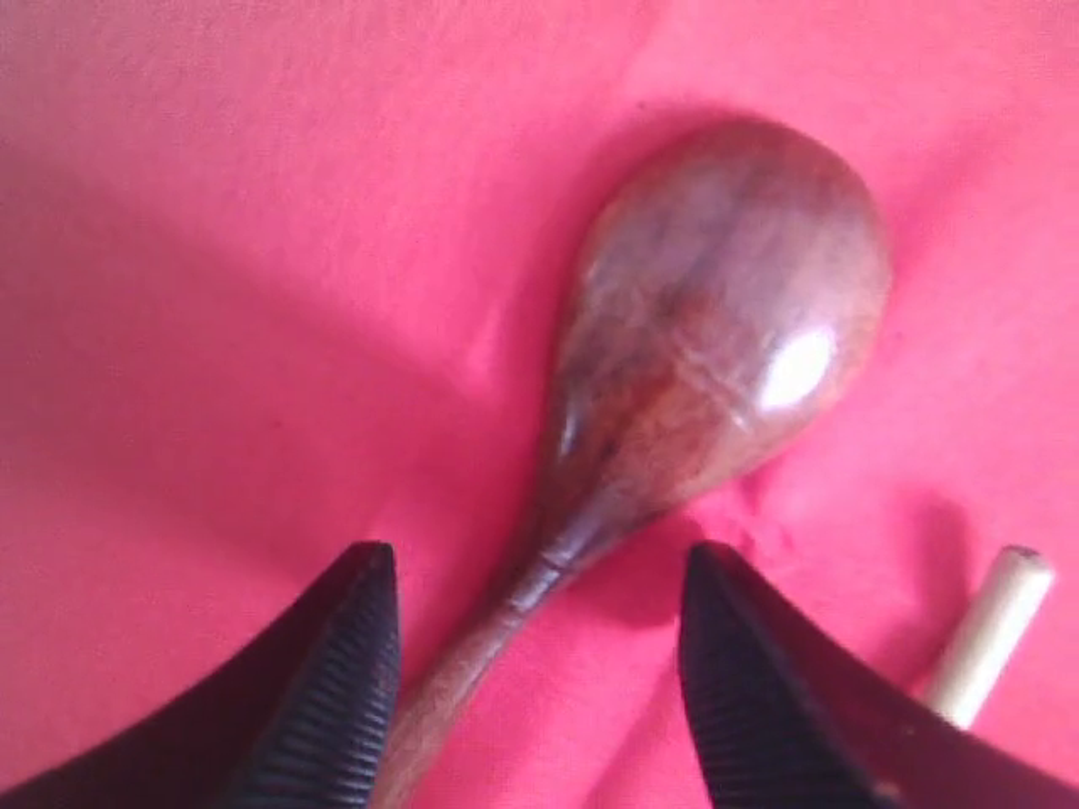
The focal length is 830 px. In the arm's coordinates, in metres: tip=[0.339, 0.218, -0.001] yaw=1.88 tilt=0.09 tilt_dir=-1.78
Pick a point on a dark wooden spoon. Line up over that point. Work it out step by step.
Dark wooden spoon: at (725, 310)
Spot straight below the gripper: (547, 592)
Error right in the image: about 0.022 m
Error up in the image: about 0.045 m
Image right, in the arm's axes = (cos(yaw), sin(yaw)) = (cos(1.88), sin(1.88)) = (-0.304, 0.953)
Image up, in the arm's axes = (-sin(yaw), cos(yaw)) = (-0.953, -0.304)
Move = error right * image right + error up * image up = 0.022 * (-0.304, 0.953) + 0.045 * (-0.953, -0.304) = (-0.050, 0.007) m
Goal = tip + move = (0.339, 0.218) + (-0.050, 0.007) = (0.289, 0.225) m
Distance to move = sqrt((-0.050)^2 + 0.007^2) = 0.050 m
Lined up already (within 0.02 m)? 0.050 >= 0.02, so no
